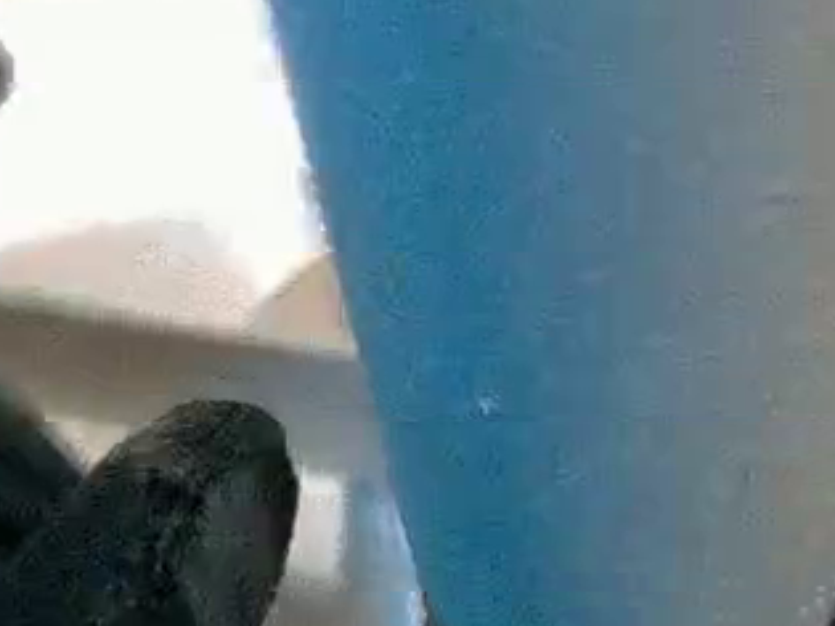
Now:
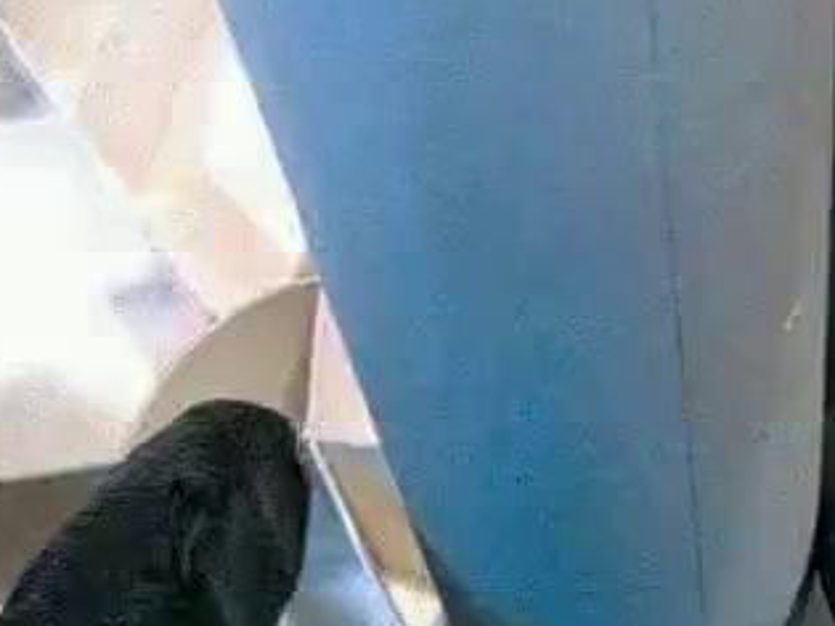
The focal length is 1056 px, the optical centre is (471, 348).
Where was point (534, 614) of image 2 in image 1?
on the gripper
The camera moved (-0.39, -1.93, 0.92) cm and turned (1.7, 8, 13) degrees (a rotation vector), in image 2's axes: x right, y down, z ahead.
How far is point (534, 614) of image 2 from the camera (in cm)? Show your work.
Same point in image 1: it moves with the camera, so can't triangulate
Depth by eye ≈ 8.2 cm
